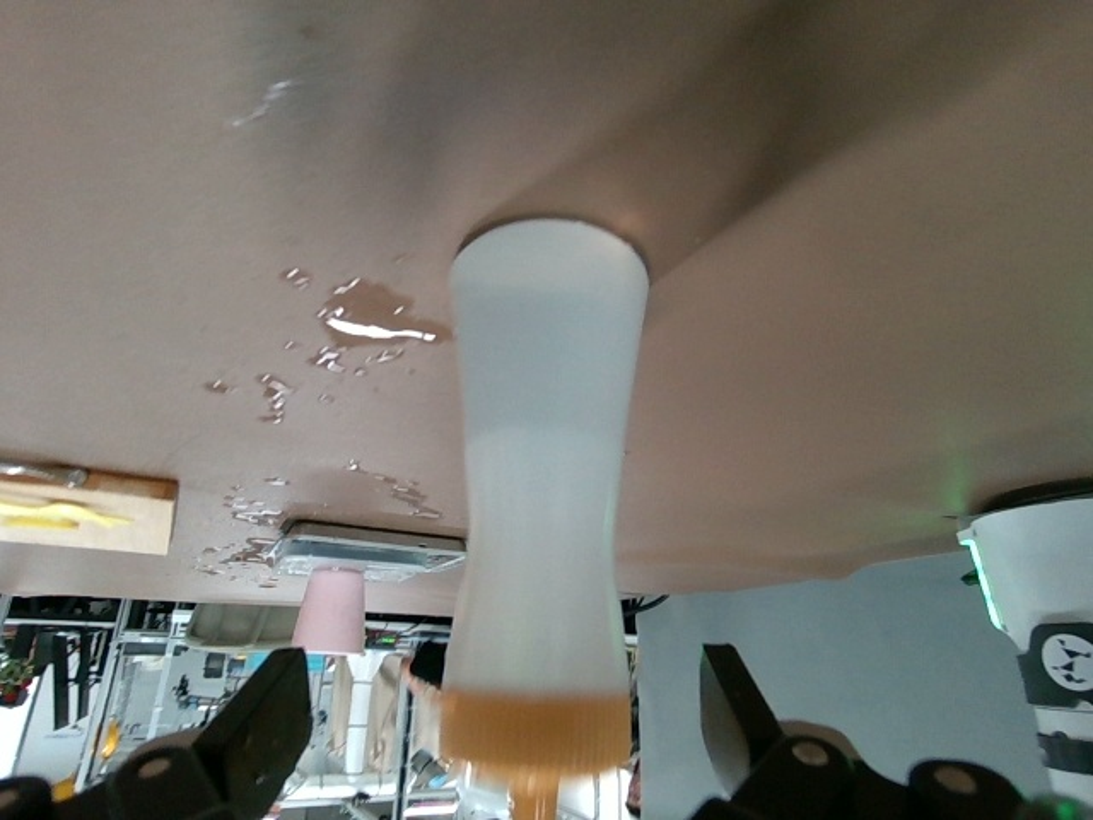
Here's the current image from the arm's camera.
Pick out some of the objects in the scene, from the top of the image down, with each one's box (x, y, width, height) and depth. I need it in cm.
1. white cylindrical appliance: [442, 219, 205, 601], 21.5 cm
2. water puddle: [280, 266, 33, 24], 24.4 cm
3. water puddle: [316, 277, 137, 70], 26.8 cm
4. water puddle: [309, 347, 38, 27], 30.8 cm
5. water puddle: [256, 372, 39, 52], 34.8 cm
6. water puddle: [345, 460, 97, 59], 54.9 cm
7. water puddle: [222, 495, 61, 31], 63.8 cm
8. water puddle: [220, 538, 57, 31], 87.2 cm

